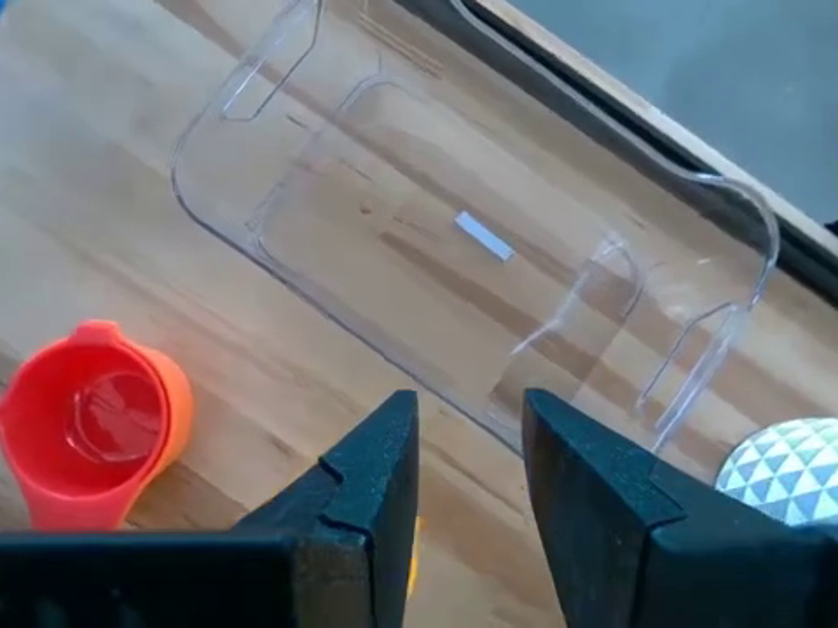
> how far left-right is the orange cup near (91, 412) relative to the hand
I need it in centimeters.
left by 19.6
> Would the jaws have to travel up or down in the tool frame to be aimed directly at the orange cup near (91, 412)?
down
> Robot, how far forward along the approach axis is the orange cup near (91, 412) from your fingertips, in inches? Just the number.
7.1
